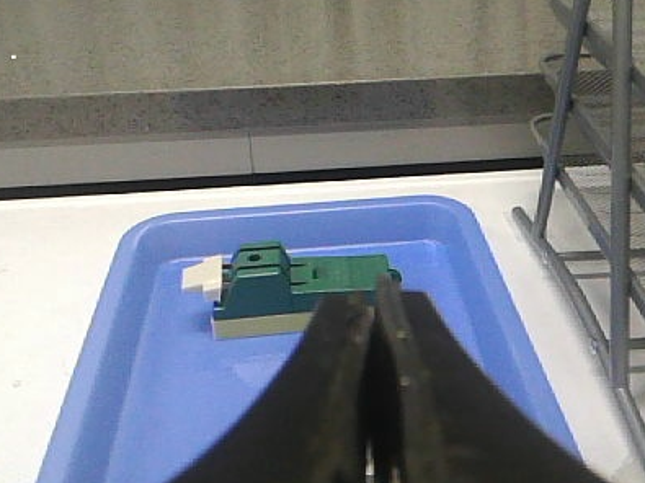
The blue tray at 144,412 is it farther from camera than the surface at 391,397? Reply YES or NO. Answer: YES
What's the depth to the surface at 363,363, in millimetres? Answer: 102
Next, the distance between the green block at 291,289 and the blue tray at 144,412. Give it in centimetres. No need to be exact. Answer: 11
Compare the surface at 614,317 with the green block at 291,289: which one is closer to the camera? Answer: surface at 614,317
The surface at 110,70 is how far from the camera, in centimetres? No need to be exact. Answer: 72
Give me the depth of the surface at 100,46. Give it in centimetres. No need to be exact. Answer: 78
